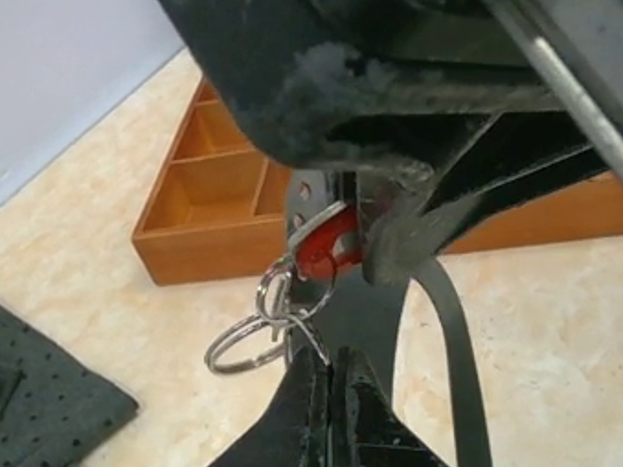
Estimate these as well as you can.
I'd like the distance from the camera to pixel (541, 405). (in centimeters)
42.2 cm
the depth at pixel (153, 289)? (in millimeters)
589 mm
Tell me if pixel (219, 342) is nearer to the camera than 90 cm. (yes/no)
yes
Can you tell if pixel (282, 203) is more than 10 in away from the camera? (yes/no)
yes
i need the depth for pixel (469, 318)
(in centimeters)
48.4 cm
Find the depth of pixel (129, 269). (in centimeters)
61.6 cm
